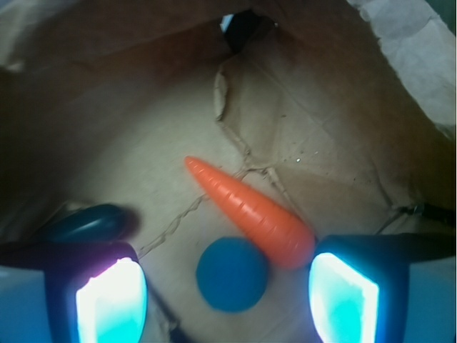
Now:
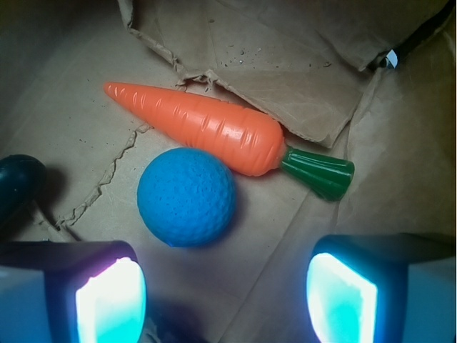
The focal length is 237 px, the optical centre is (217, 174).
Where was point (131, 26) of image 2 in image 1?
[219, 119]
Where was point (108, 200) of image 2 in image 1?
[168, 247]
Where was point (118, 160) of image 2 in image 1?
[181, 218]
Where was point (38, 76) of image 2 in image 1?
[128, 126]
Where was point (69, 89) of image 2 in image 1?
[153, 146]
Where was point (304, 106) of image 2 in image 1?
[338, 222]
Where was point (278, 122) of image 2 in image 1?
[314, 236]
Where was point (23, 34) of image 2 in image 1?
[122, 89]
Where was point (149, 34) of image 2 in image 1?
[231, 125]
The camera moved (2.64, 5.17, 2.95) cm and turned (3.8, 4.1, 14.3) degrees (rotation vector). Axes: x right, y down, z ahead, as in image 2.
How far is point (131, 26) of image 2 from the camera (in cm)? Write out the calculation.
Match in image 1: (219, 119)
Lens distortion: too large to triangulate
Depth ≈ 11.1 cm
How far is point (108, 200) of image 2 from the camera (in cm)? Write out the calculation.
Match in image 1: (168, 247)
Lens distortion: small
With the camera's turn undone = (168, 247) rotated by (-3.8, -4.1, -14.3) degrees = (171, 278)
Parallax in y = 278 - 200 = 78 px
Pixels from centre = 278 - 174 = 104 px
Depth = (focal length * move down - pixels from centre * move ahead) / parallax = (237 * 5.17 - 104 * 2.95) / 78 = (1225.29 - 306.8) / 78 = 918.49 / 78 = 11.8 cm
